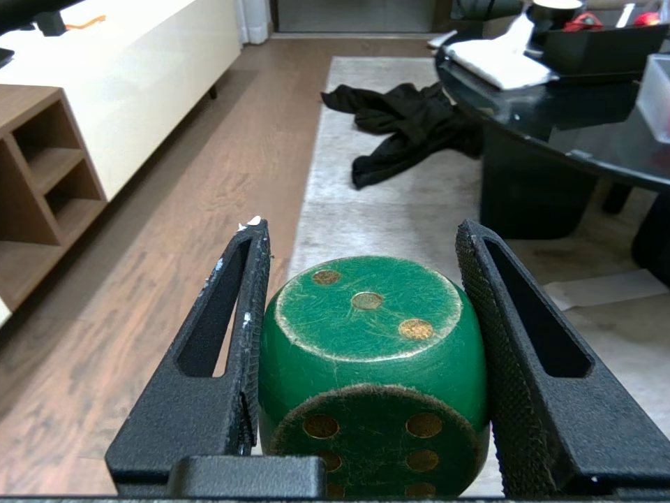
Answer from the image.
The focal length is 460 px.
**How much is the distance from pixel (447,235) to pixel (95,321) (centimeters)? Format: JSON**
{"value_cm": 87}

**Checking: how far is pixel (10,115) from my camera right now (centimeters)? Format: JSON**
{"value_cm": 83}

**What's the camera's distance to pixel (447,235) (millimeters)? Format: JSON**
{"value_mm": 1199}

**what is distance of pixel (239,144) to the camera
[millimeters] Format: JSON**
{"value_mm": 1614}

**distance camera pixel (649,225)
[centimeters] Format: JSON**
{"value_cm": 105}

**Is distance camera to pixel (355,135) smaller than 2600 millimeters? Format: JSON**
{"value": true}

